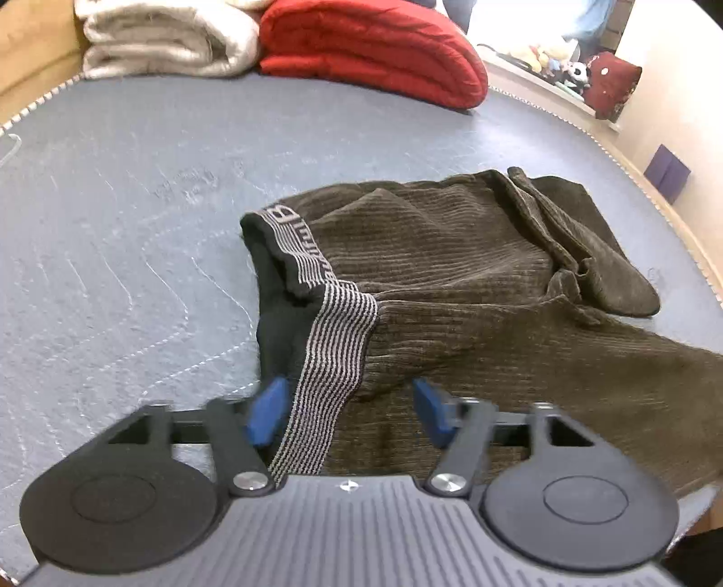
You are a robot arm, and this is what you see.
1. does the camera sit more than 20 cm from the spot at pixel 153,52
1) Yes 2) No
1) Yes
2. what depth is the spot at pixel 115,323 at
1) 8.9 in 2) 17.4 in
1) 8.9 in
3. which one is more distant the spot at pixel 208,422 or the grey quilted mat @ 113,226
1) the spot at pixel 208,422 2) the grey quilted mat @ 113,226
2) the grey quilted mat @ 113,226
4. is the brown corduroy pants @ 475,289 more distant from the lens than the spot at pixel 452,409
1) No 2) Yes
2) Yes
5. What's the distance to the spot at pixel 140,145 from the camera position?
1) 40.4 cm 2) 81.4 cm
1) 40.4 cm
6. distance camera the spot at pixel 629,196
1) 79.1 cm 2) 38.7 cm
1) 79.1 cm
